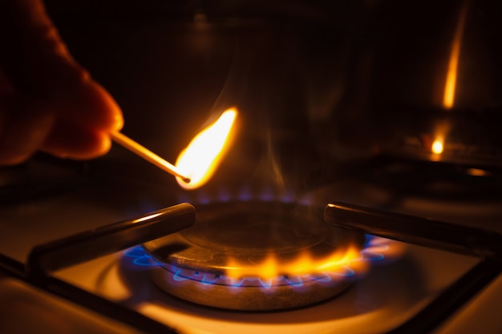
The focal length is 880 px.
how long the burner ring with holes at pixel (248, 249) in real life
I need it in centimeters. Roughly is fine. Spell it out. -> Seven centimetres
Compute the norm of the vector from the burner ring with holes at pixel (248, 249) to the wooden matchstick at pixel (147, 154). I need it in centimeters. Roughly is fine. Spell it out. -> Five centimetres
